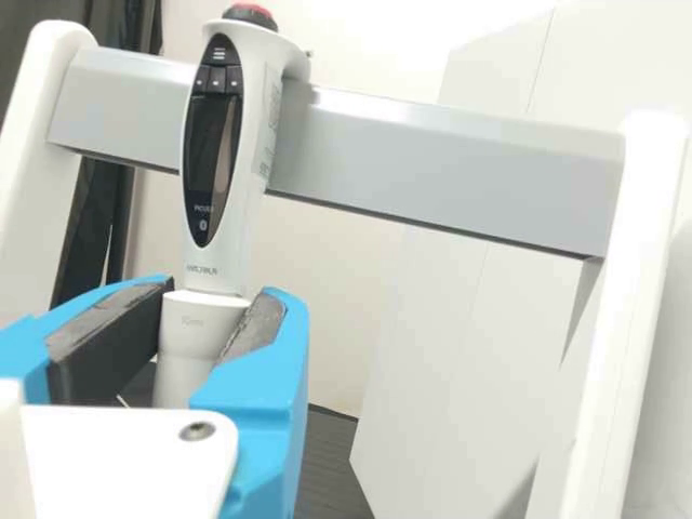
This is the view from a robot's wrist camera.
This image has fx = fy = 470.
Out of the point at 307,440 and the point at 660,103, which one is the farther away? Return JSON.
Answer:
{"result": "point at 307,440"}
How far is the point at 347,316 from where the picture was taken? In inches, please. Roughly is fine. Return JSON.
Answer:
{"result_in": 39}
How far is the point at 297,195 from where the picture was taken? In inches, please. Roughly is fine. Return JSON.
Answer:
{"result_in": 8}
